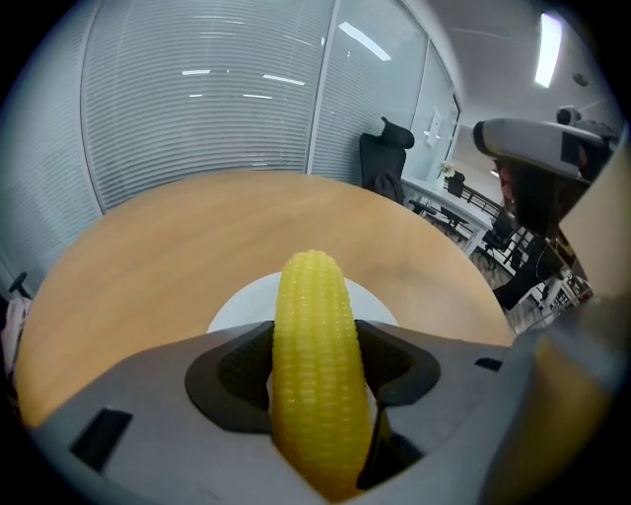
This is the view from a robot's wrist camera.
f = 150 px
Which one's nearer, the yellow corn cob at pixel (314,364) or pixel (270,191)? The yellow corn cob at pixel (314,364)
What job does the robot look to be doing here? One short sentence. It is picking up or placing a corn cob at a white plate.
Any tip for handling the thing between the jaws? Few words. Grip gently around the middle.
Pixel (278,113) closer than 100 cm to the lens? Yes or no? Yes
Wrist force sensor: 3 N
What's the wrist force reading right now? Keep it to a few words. 3 N
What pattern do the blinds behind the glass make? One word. Stripes
